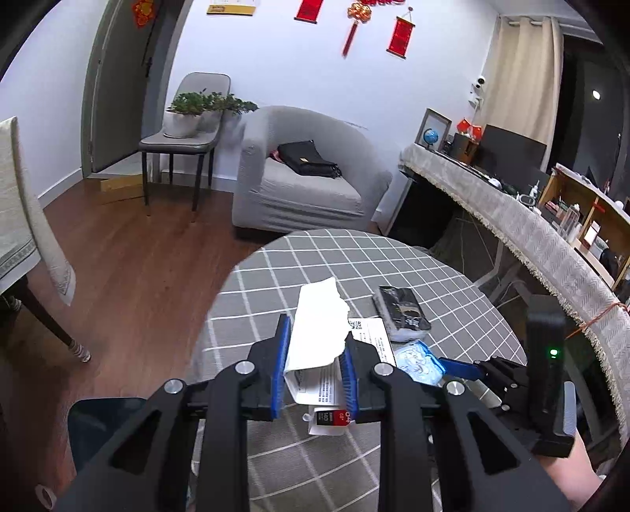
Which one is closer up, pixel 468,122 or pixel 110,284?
pixel 110,284
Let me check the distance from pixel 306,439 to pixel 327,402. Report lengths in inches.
3.4
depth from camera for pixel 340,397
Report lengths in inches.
3.9
